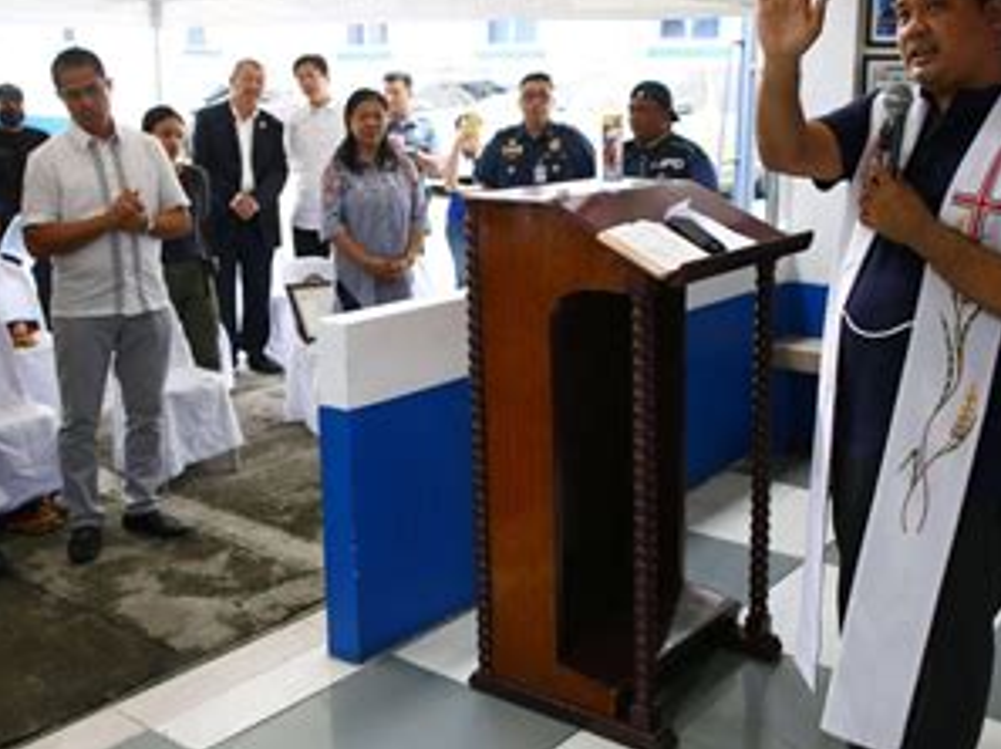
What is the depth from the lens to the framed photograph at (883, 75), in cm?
435.9
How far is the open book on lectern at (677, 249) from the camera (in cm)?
239.9
